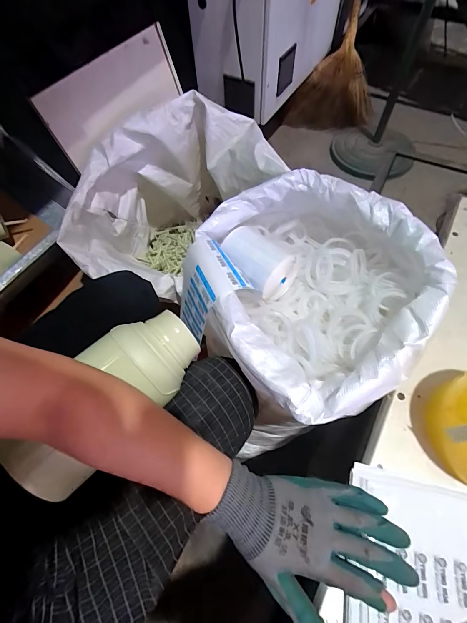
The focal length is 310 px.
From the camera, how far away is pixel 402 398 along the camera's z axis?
0.412 meters

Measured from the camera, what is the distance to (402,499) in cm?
34.5

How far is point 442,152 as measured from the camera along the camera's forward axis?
1636 mm

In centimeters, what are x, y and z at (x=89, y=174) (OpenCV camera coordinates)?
(-41.4, -39.4, 88.7)

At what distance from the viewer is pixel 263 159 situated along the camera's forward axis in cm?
78.6

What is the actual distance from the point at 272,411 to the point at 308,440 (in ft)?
1.029

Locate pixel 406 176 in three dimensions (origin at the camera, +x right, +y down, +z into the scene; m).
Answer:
(0.851, -0.666, 1.522)

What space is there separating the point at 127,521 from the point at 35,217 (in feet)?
3.271

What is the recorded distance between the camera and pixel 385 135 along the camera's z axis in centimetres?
146.7

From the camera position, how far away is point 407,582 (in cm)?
30.1

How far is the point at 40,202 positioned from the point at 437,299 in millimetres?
1309

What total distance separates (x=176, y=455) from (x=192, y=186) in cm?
87.0

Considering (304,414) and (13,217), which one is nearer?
(304,414)

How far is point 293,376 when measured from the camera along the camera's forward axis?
0.385 metres

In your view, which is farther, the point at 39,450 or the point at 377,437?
the point at 377,437

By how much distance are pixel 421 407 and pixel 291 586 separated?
0.257 m

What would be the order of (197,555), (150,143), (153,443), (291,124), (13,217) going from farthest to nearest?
1. (291,124)
2. (13,217)
3. (150,143)
4. (197,555)
5. (153,443)

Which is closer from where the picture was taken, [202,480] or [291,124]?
[202,480]

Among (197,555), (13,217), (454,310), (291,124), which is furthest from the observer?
(291,124)

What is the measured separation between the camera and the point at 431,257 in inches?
16.15

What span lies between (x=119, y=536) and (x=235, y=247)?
1.398 ft

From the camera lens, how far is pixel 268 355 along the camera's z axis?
405 mm

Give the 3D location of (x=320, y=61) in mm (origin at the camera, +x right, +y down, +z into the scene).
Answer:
(447, -1280, 1581)
